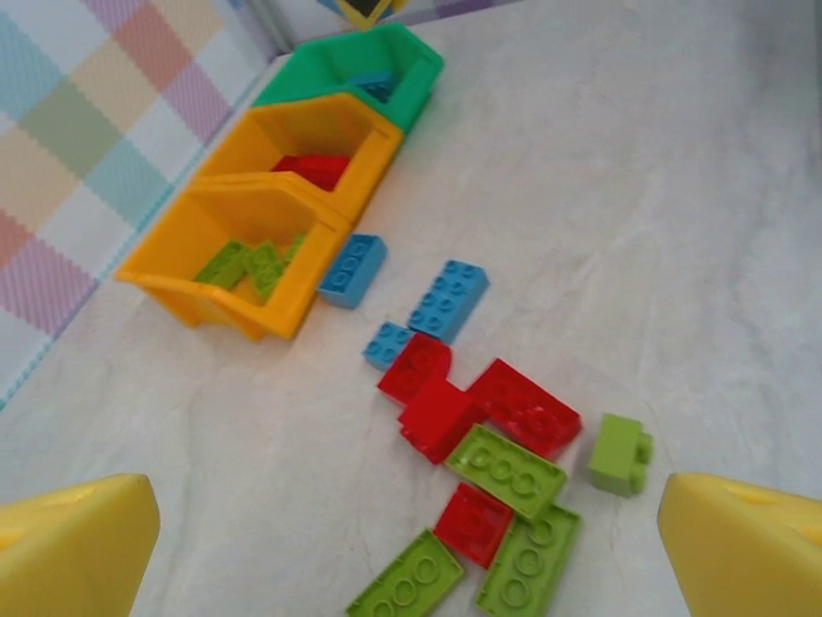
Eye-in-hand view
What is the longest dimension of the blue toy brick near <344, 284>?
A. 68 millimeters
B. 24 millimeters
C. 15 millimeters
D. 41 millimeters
A
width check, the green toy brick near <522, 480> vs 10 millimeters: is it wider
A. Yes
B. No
A
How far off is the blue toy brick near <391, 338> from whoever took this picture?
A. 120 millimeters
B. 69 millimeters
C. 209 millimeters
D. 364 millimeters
D
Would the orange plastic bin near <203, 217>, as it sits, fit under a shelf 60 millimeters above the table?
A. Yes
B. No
B
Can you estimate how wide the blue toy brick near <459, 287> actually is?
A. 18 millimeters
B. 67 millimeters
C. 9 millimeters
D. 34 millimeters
D
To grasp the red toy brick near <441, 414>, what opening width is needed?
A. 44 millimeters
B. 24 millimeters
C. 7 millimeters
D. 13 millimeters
A
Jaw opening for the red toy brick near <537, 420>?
33 millimeters
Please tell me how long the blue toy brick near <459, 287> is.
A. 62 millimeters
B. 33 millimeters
A
